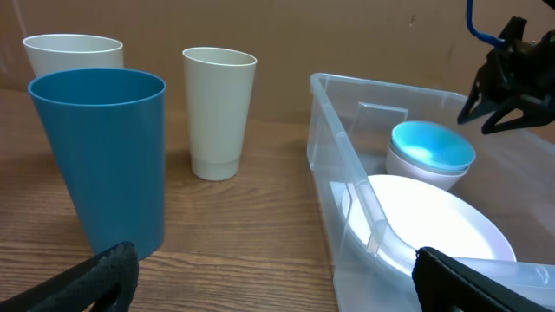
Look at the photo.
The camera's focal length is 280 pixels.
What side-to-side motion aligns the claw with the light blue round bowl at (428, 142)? 23.4 cm right
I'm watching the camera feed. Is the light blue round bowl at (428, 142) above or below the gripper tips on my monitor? above
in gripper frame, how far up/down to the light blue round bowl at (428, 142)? 10.0 cm down
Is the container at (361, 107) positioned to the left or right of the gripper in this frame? right
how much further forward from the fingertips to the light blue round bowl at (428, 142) ~33.3 cm
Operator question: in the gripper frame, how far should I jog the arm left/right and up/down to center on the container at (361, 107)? 14.2 cm right, then 6.5 cm down
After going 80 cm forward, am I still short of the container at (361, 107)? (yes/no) no
